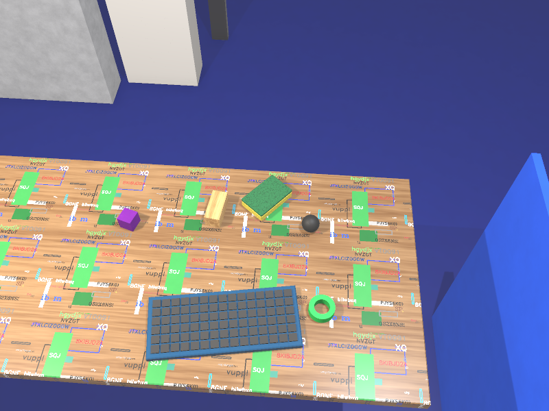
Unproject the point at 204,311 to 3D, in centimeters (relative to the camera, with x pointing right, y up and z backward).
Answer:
(-14.0, -21.2, -106.6)

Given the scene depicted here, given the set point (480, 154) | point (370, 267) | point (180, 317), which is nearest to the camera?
point (180, 317)

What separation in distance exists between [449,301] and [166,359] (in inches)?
41.64

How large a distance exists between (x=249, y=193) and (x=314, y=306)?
30.5 centimetres

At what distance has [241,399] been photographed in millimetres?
1764

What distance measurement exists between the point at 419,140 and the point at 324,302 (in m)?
1.537

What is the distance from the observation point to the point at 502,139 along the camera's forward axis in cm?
244.0

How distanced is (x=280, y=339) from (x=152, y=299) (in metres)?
0.272

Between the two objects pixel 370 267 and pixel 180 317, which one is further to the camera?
pixel 370 267

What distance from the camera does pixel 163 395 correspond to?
1.770m

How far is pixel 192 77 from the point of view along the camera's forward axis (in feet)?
8.486

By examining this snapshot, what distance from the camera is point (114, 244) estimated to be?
1174mm

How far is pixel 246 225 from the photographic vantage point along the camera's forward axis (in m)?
1.204

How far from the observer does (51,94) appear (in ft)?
8.313

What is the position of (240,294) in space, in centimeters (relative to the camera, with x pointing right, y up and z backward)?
(-6.9, -18.2, -108.7)

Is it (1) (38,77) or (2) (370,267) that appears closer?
(2) (370,267)

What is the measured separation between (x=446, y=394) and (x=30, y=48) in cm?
214.8

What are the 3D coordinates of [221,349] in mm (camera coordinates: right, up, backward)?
(-102, -276, -1024)

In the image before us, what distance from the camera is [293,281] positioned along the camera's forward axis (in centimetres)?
112.5

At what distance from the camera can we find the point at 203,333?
1.038m

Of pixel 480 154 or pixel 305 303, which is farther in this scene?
pixel 480 154

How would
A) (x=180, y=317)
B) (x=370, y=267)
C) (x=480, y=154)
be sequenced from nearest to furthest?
(x=180, y=317) < (x=370, y=267) < (x=480, y=154)

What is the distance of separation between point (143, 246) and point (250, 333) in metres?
0.316
